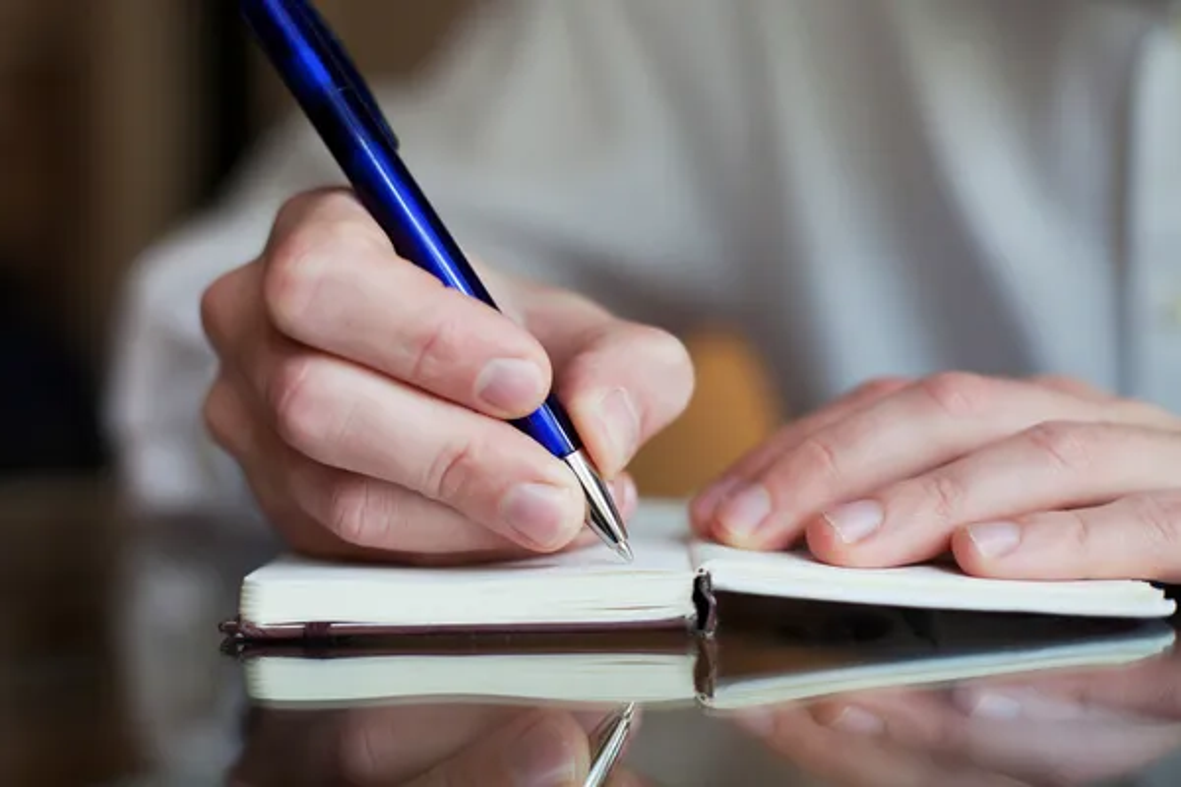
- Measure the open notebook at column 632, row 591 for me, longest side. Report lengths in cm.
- The actual length of the open notebook at column 632, row 591 is close to 18.3 cm.
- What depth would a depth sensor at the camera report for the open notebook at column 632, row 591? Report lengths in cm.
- The distance from the camera to the open notebook at column 632, row 591 comes out to 41.5 cm.
